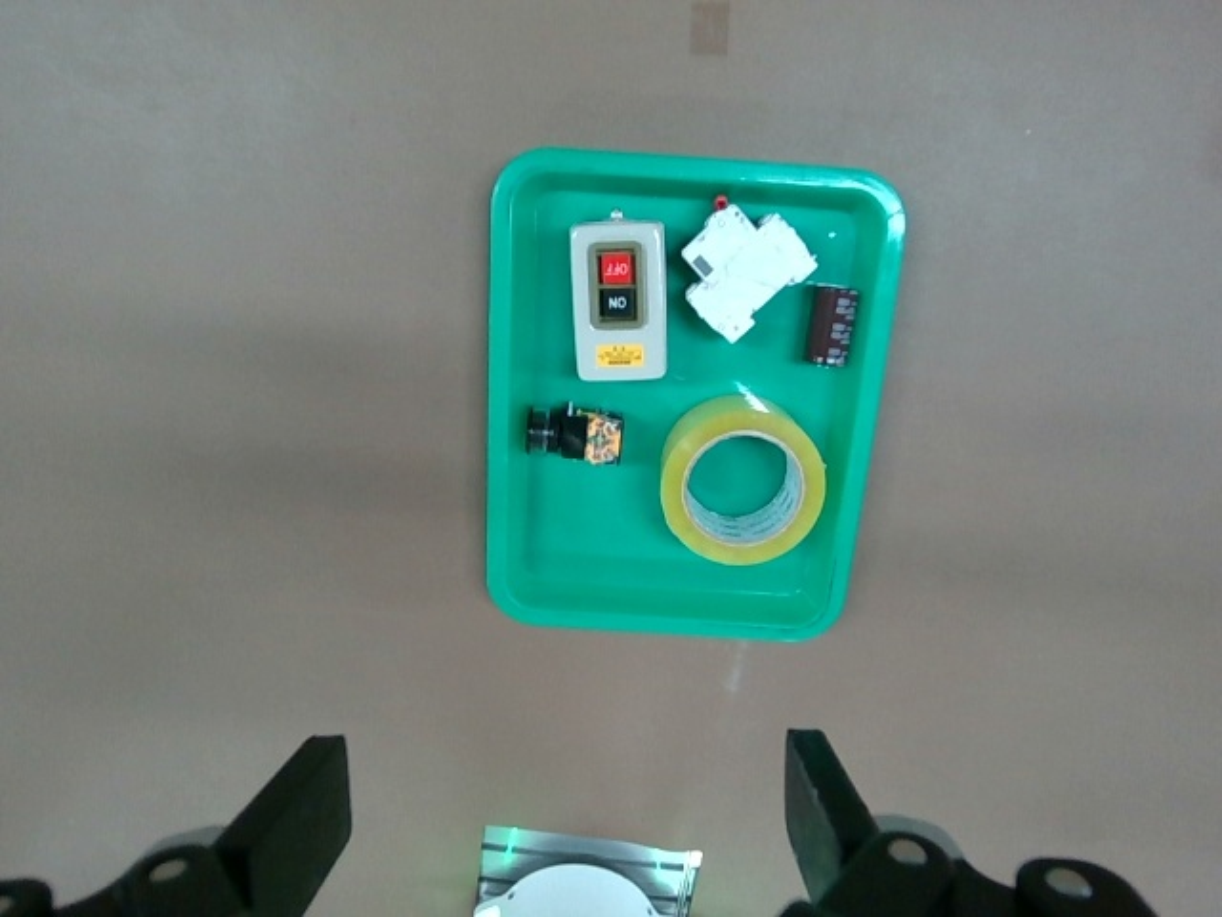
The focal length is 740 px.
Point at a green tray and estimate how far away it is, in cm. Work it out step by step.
Location: (554, 554)
Edges: (671, 632), (702, 159)
Size in pixels = √((702 - 671)² + (632 - 159)²) = 474 px
True size ≈ 33.2 cm
Distance from the camera = focal length · true size / size in pixels = 740 · 33.2 / 474 = 51.8 cm
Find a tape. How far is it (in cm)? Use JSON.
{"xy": [745, 484], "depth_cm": 54.5}
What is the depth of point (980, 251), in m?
0.493
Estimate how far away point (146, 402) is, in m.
0.535
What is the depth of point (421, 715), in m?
0.612
